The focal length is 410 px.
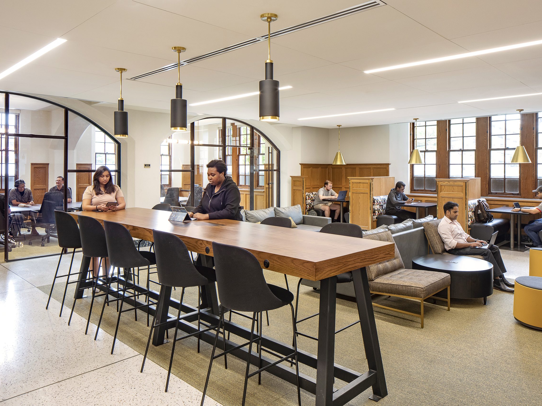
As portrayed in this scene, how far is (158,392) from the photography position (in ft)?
8.95

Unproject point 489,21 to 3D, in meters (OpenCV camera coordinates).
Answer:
(1.71, -1.43, 3.15)

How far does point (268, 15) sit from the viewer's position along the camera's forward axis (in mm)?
3078

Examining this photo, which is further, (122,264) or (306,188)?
(306,188)

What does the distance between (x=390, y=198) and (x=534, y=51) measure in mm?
5761

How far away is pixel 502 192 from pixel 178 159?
7.69 m

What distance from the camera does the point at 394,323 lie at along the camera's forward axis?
13.0 ft

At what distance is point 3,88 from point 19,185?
160 cm

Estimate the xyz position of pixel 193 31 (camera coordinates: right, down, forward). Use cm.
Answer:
(-65, -145, 348)

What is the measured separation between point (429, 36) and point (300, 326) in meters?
2.87

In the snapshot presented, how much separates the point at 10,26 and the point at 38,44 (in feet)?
1.55

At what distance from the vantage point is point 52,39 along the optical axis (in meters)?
3.71

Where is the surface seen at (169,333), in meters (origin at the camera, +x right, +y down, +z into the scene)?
(-0.92, 1.19, 3.75)

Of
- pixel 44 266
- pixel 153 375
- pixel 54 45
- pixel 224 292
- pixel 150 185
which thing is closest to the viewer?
pixel 224 292

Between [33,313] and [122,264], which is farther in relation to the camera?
[33,313]

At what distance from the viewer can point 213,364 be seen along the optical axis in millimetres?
3131

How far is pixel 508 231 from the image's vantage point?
28.8ft

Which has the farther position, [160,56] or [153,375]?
[160,56]

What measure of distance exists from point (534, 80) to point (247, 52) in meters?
3.81

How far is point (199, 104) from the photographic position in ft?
24.2

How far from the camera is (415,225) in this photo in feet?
18.2

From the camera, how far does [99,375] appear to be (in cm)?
297

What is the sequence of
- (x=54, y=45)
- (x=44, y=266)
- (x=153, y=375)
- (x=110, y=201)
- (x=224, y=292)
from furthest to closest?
(x=44, y=266)
(x=110, y=201)
(x=54, y=45)
(x=153, y=375)
(x=224, y=292)
